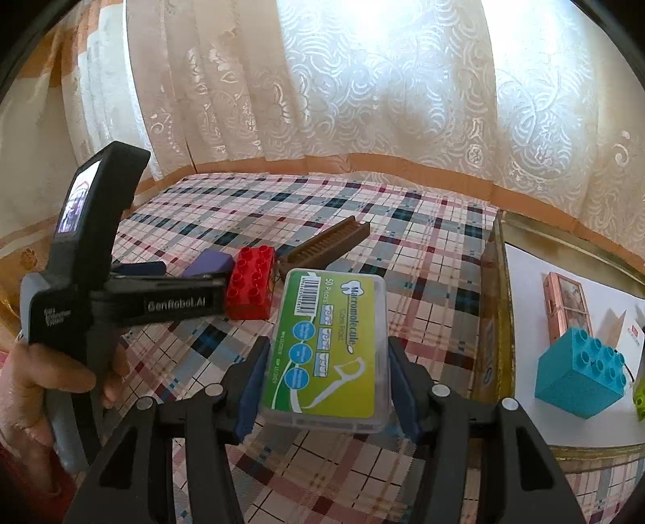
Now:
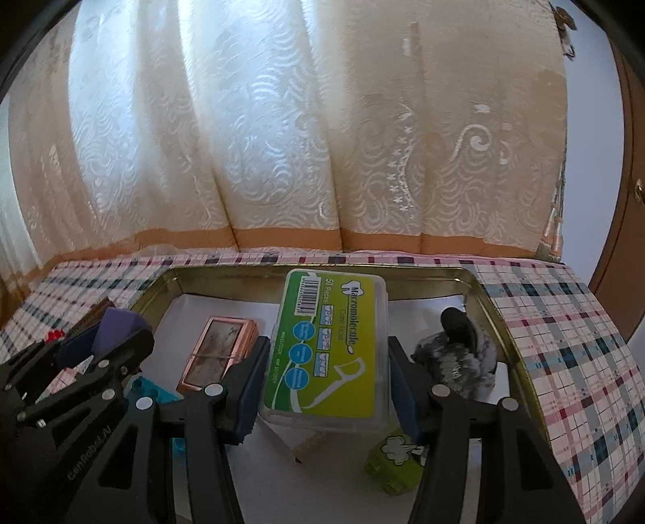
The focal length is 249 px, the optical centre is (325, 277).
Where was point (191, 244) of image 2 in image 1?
[441, 183]
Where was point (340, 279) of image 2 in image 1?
moved
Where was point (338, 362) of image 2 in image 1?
moved
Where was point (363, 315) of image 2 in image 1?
moved
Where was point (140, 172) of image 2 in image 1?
[383, 87]
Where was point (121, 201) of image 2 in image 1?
[343, 111]
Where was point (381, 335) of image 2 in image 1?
on the gripper
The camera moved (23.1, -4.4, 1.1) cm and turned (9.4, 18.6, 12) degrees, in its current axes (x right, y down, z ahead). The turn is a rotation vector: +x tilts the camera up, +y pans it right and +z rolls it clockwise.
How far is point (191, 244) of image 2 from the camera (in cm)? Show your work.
Match in image 1: (441, 183)
Lens distortion: too large to triangulate
Estimated depth ≈ 33.3 cm
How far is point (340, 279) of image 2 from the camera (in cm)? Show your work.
Match in image 1: it moved, so can't triangulate
Estimated depth ≈ 12.2 cm
